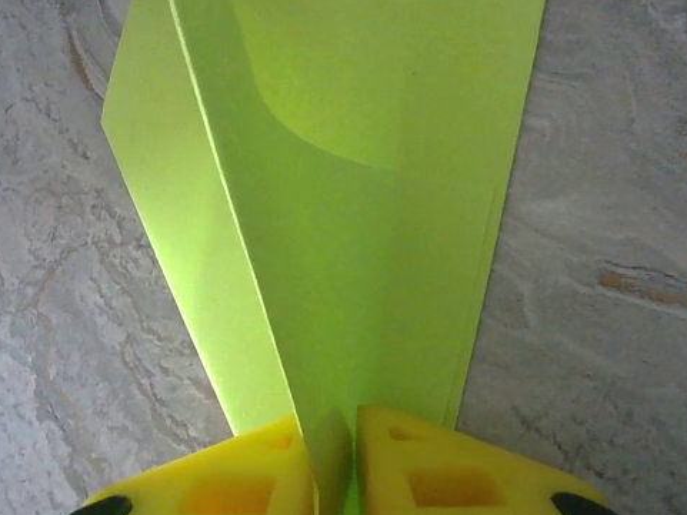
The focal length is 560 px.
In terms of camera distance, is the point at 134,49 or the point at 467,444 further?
the point at 134,49

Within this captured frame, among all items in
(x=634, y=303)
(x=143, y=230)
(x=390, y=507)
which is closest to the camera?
(x=390, y=507)

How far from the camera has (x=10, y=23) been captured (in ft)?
0.477

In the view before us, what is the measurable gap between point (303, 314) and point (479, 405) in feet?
0.114

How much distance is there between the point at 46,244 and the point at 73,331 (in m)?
0.023

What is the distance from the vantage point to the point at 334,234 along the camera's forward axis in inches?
4.09

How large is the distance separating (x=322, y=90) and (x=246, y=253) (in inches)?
1.38

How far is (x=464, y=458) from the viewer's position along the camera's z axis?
75 mm

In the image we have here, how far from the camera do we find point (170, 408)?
114 millimetres

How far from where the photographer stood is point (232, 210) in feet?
0.361

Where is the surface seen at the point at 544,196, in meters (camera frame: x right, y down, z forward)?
(0.033, -0.010, 0.091)

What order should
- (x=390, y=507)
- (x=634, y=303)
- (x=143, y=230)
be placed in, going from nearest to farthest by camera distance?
(x=390, y=507), (x=634, y=303), (x=143, y=230)

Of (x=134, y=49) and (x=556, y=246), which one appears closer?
(x=556, y=246)

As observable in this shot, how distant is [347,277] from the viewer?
10.2 cm

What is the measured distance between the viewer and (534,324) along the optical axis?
90mm

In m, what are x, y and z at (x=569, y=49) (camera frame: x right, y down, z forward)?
(0.038, -0.035, 0.092)

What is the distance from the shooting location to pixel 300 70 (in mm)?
110

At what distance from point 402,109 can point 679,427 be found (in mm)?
66

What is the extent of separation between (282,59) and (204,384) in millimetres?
67

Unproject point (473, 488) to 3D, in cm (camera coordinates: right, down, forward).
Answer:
(1.7, 3.0, 7.4)

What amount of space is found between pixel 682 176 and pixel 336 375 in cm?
6.5

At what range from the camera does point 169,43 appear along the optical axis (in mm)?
122

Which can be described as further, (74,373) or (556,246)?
(74,373)
